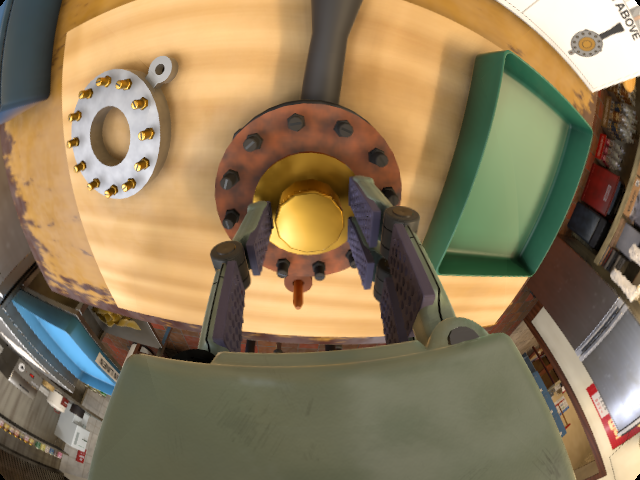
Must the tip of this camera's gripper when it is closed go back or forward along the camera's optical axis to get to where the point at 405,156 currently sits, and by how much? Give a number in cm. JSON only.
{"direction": "forward", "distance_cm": 7.2}

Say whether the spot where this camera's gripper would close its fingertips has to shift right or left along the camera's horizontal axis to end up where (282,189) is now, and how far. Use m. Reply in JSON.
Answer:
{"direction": "left", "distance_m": 0.018}

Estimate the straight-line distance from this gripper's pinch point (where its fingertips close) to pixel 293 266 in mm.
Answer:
65

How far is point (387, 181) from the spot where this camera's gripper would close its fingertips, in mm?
64

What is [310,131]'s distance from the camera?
13.3 cm

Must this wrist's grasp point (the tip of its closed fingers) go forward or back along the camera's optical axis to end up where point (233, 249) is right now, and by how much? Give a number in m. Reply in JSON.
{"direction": "back", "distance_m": 0.036}

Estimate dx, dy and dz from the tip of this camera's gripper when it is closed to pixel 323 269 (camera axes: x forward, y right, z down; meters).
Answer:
(0.049, 0.008, 0.030)

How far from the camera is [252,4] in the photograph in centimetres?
12.0

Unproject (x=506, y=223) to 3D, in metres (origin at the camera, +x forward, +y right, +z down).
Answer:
(0.245, 0.243, -0.022)

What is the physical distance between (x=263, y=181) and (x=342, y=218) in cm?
5.3

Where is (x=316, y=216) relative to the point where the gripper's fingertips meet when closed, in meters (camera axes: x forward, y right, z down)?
(0.000, 0.003, -0.005)

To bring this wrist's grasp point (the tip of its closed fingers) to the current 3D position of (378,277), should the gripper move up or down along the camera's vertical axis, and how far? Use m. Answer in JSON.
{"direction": "down", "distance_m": 0.025}

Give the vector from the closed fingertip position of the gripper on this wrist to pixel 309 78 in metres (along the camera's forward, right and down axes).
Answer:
(0.006, -0.002, -0.102)

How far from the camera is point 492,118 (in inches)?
5.51

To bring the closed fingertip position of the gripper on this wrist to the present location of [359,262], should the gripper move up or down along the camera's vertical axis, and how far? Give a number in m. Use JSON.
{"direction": "down", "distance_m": 0.020}

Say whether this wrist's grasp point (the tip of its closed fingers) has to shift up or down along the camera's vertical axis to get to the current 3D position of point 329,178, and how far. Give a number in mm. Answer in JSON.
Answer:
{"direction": "up", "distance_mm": 29}

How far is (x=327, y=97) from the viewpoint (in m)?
0.141

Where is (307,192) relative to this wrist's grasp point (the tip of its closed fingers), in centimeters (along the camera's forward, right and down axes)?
(-0.7, -0.2, -1.7)

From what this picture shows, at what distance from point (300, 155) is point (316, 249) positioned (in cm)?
5.6

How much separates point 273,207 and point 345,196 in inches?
1.81
